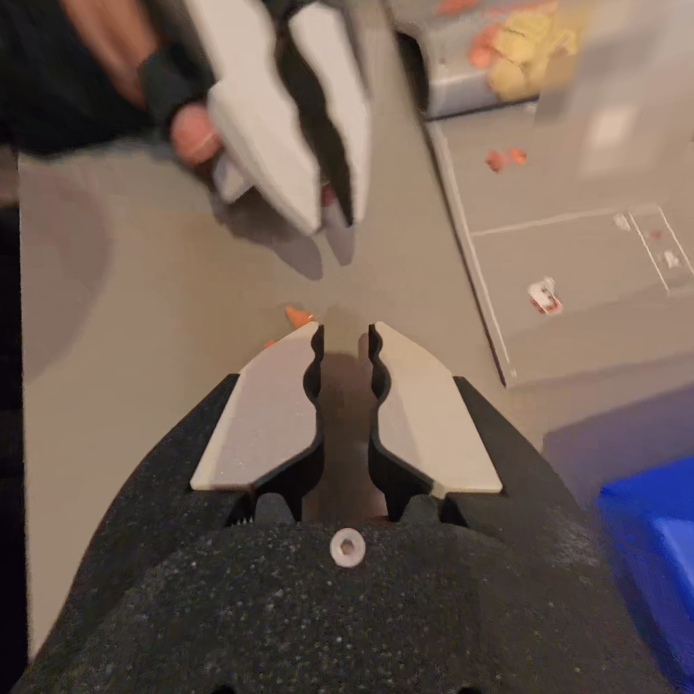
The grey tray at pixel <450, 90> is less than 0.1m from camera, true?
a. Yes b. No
b.
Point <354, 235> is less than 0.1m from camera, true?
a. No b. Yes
a.
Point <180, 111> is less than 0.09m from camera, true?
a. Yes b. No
b.
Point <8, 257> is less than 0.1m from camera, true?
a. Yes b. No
b.
